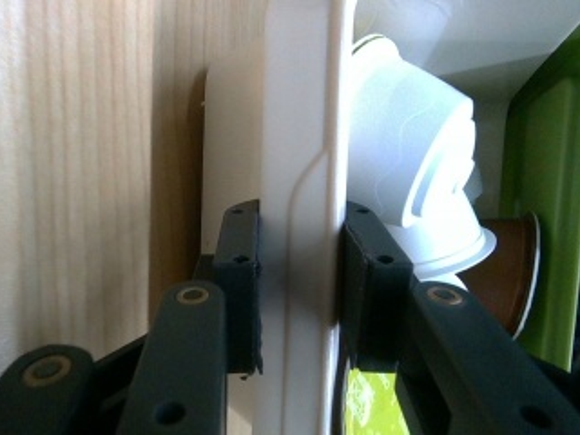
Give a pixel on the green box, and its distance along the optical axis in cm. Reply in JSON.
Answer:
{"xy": [553, 182], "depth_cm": 14.9}

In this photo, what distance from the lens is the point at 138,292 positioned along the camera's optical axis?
119mm

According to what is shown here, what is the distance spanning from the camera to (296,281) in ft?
0.27

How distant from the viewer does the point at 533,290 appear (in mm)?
144

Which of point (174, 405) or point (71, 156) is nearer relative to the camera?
point (174, 405)

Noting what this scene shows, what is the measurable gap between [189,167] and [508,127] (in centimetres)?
15.7

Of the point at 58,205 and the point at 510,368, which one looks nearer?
the point at 510,368

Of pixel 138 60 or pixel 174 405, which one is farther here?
pixel 138 60

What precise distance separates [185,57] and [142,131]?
1.43 inches

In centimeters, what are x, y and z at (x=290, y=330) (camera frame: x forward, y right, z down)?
(8.1, 0.0, 2.3)

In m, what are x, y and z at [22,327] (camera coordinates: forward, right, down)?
(0.081, -0.059, 0.024)

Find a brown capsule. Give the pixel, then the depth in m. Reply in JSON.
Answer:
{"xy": [513, 272], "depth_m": 0.146}

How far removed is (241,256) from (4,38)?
0.06m

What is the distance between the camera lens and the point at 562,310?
133mm

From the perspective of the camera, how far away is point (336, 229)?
0.08 meters

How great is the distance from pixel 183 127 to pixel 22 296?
76 millimetres

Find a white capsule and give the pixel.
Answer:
[408, 164]

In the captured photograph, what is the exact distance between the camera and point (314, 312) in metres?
0.08

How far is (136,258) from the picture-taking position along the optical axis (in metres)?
0.12

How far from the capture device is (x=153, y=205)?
0.400ft
